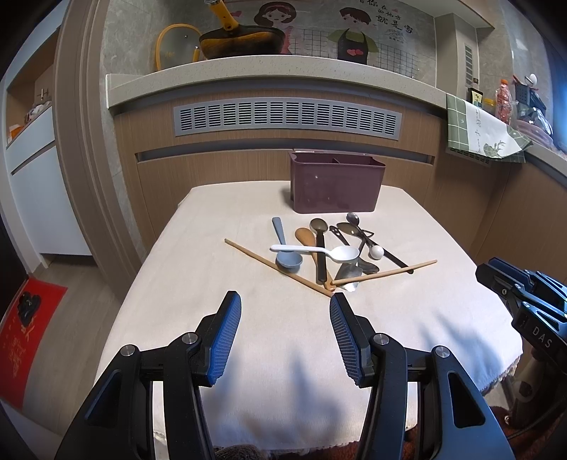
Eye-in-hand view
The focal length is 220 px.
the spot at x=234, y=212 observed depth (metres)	0.429
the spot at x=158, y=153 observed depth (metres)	0.497
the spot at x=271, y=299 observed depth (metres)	0.256
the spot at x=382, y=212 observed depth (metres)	0.445
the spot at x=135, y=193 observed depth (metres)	0.541
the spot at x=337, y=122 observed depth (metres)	0.477
